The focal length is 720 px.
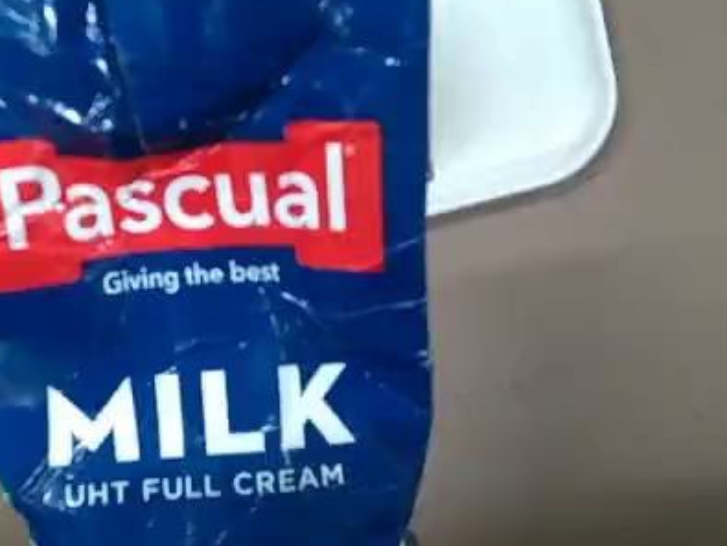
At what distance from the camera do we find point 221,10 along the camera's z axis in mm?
77

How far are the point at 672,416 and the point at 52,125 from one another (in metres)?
0.33

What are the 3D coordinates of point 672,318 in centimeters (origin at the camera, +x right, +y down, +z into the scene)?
(13.6, 2.1, 33.1)

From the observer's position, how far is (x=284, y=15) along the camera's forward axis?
7.8cm

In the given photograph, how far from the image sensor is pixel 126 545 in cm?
9.5

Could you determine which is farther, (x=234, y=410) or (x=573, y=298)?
(x=573, y=298)

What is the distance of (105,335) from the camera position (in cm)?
8.7

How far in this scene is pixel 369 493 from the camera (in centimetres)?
9.6

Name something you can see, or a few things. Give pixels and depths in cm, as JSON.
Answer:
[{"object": "milk carton", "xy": [188, 322], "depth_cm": 8.8}]

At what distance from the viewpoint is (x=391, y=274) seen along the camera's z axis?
0.291ft

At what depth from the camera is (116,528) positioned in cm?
9.4

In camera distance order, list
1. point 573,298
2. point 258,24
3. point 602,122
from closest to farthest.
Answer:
point 258,24, point 602,122, point 573,298

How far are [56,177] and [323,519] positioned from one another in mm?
57

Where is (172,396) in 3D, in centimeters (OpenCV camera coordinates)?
(-2.5, 1.6, 9.0)

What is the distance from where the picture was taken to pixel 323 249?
87 millimetres

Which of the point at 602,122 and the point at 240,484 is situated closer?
the point at 240,484

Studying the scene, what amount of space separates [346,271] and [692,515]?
33.3 centimetres

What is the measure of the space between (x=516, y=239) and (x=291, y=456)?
9.88 inches
